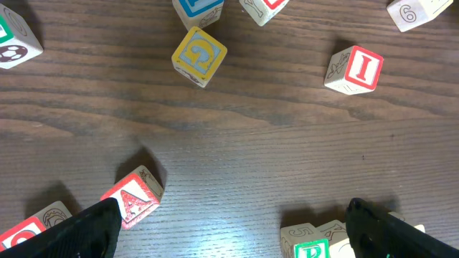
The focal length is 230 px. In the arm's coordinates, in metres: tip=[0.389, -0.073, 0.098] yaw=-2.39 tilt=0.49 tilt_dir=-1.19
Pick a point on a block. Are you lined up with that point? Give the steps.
Block: pixel (133, 197)
Spot straight below the gripper: (206, 168)
Error right in the image ≈ -0.053 m
Error up in the image ≈ -0.015 m
Image right, in the arm's axes = (cos(yaw), sin(yaw)) = (cos(-2.39), sin(-2.39)) = (-0.731, -0.683)
Image up, in the arm's axes = (-sin(yaw), cos(yaw)) = (0.683, -0.731)
Move = error right × image right + error up × image up = -0.053 × (-0.731, -0.683) + (-0.015) × (0.683, -0.731) = (0.028, 0.047) m
Target = tip + move = (0.389, -0.073) + (0.028, 0.047) = (0.417, -0.026) m
Length of the move = √(0.028² + 0.047²) = 0.055 m
Lined up (within 0.02 m)? 0.055 ≥ 0.02, so no
